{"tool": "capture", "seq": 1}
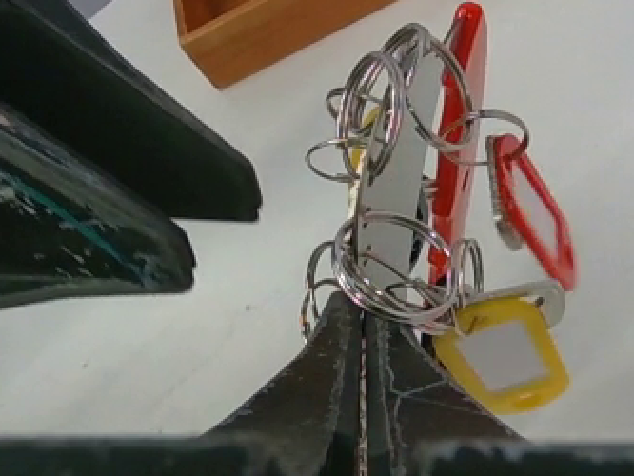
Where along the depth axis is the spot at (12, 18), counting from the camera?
~161 mm
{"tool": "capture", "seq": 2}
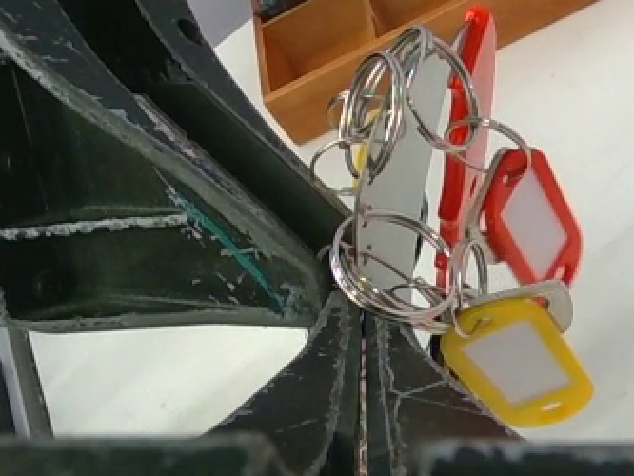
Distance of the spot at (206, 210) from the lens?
~156 mm
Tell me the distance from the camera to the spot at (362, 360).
~106 mm
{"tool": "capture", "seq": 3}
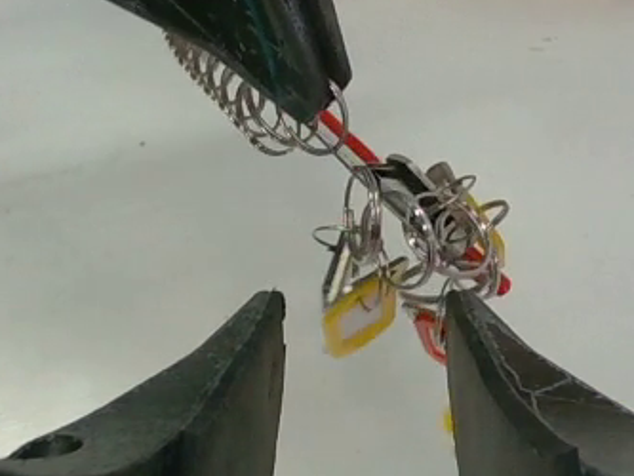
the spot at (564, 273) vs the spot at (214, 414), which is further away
The spot at (564, 273)
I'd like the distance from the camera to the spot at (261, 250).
~403 mm
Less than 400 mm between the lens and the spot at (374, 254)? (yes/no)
Yes
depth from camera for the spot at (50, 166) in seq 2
~173 mm
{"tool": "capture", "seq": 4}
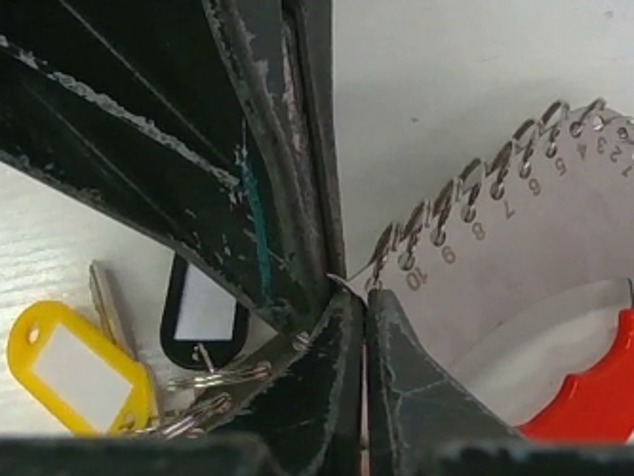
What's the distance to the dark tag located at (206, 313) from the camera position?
~197 mm
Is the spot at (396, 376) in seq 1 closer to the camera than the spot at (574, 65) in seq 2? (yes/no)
Yes
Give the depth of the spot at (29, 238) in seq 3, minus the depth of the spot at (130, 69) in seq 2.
216 mm
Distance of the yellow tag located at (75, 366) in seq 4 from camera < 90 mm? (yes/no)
No
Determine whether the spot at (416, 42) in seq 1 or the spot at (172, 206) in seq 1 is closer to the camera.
The spot at (416, 42) in seq 1
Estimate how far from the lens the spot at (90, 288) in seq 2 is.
~178 mm
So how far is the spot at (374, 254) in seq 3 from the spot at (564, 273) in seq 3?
~269 mm
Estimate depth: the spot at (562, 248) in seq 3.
~422 mm
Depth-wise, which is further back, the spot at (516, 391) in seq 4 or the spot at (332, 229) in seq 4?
The spot at (516, 391) in seq 4
